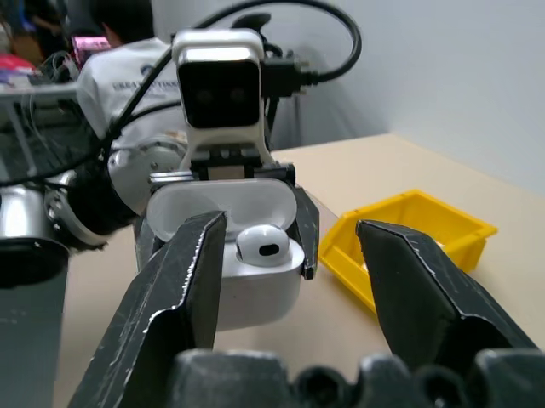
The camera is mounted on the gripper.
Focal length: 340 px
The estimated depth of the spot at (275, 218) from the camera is 13.5 cm.
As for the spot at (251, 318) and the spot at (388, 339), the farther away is the spot at (251, 318).
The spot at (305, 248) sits 13.6 cm from the camera.
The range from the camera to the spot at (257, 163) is 18.9 cm.
